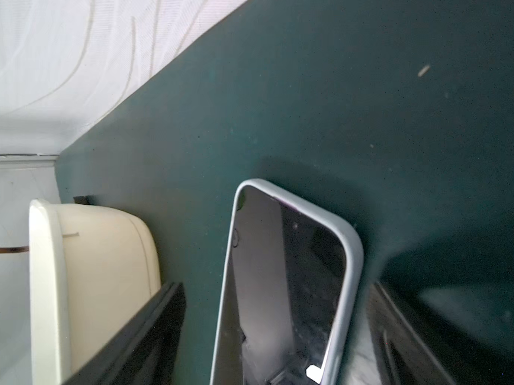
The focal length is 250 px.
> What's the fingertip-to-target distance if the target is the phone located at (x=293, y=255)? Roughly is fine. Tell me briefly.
27 mm in a straight line.
